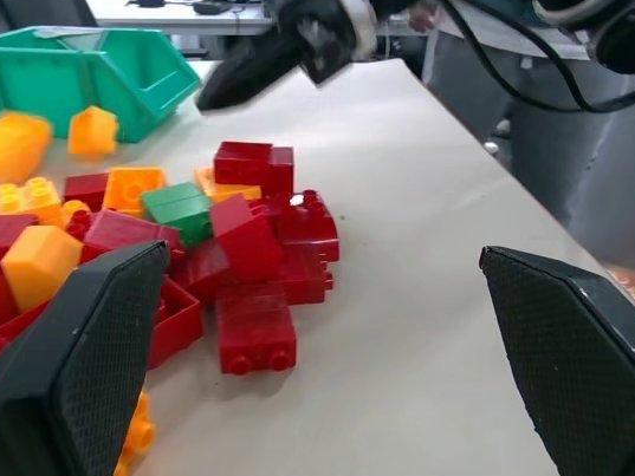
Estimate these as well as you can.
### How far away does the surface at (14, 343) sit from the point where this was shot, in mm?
61

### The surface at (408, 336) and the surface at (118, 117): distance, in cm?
32.8

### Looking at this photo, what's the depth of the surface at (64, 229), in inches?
9.9

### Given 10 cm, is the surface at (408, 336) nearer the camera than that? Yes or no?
No

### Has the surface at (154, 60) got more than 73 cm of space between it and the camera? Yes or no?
No

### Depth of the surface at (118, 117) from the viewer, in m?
0.407

